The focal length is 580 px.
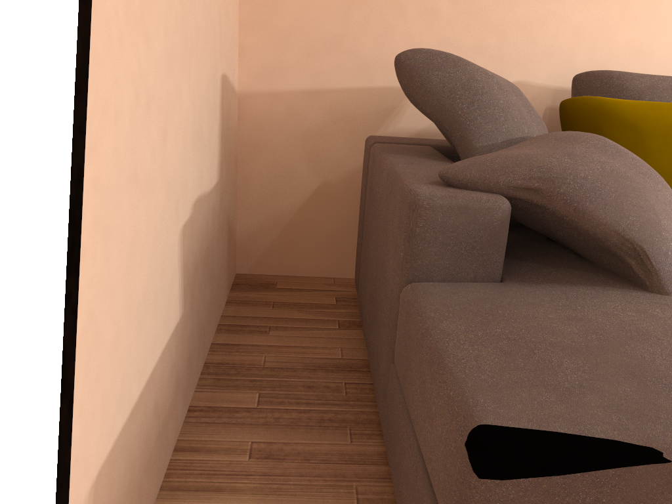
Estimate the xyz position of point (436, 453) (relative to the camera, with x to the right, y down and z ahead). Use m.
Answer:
(0.18, 0.35, 1.01)

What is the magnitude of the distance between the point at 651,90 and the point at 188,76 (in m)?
1.88

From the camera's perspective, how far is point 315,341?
7.52 feet

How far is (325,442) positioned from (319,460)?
81mm

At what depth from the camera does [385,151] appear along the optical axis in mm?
2090

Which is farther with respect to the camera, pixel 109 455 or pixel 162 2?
pixel 162 2

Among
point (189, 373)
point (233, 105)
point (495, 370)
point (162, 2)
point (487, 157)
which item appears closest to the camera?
point (495, 370)

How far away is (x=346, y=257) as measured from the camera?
2962 millimetres

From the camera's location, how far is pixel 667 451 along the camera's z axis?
0.87 metres

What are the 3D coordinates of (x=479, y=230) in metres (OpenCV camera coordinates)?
(0.35, -0.05, 1.43)

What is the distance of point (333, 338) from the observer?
2.32 metres

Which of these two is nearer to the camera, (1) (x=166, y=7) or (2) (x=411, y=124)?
(1) (x=166, y=7)

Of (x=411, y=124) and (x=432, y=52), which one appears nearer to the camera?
(x=432, y=52)

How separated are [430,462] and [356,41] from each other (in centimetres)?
208

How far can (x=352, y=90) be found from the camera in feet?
8.89

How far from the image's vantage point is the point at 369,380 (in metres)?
2.03

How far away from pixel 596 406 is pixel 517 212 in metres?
0.73

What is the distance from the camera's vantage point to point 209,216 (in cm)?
204

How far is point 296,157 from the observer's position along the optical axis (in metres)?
2.79

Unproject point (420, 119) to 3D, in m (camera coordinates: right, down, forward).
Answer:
(0.40, -0.63, 2.76)

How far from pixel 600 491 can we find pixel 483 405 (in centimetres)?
21

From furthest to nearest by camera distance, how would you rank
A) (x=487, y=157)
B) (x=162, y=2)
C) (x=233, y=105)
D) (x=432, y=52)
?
(x=233, y=105)
(x=432, y=52)
(x=487, y=157)
(x=162, y=2)

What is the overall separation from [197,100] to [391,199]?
646mm
